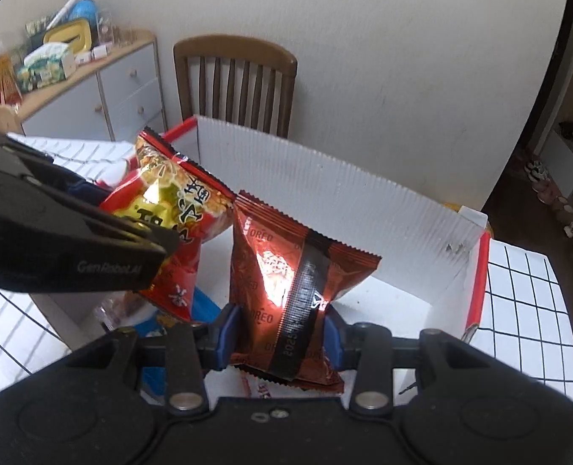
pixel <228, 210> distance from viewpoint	22.4 cm
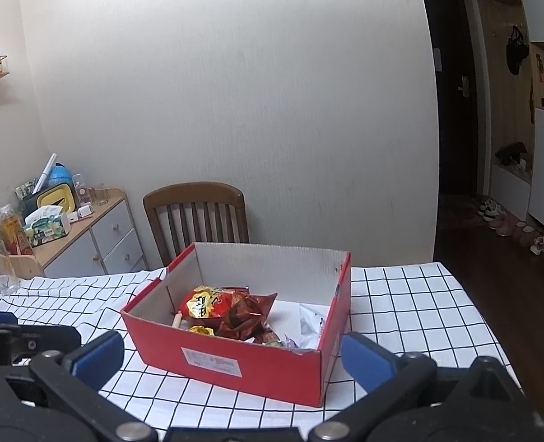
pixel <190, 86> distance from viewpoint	114.8 cm
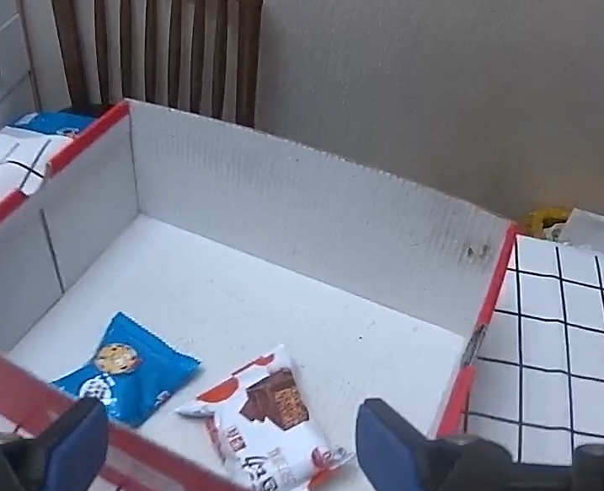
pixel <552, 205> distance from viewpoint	129.5 cm
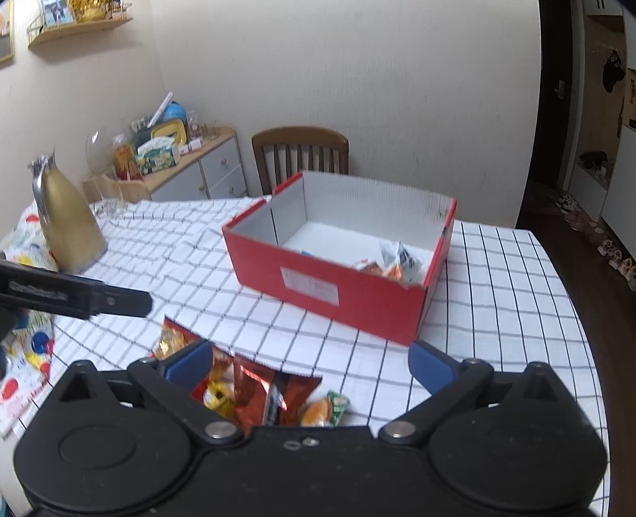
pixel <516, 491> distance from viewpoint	3.1 cm
